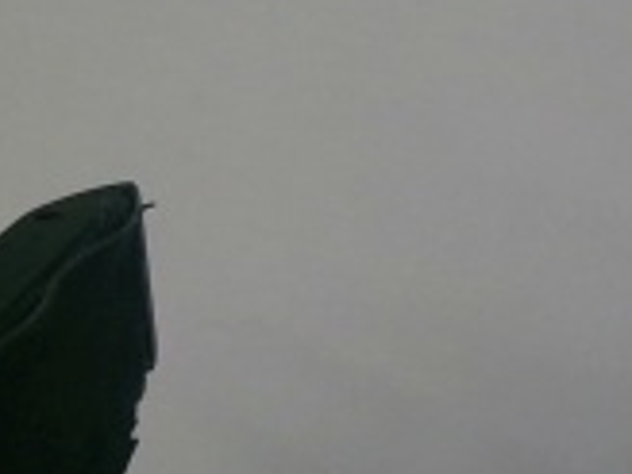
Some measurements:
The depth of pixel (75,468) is 7.8 centimetres.
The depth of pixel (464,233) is 18.1 centimetres.
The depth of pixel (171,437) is 16.7 centimetres.
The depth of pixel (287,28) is 24.6 centimetres.
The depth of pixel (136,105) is 23.8 centimetres.
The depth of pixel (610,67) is 20.5 centimetres.
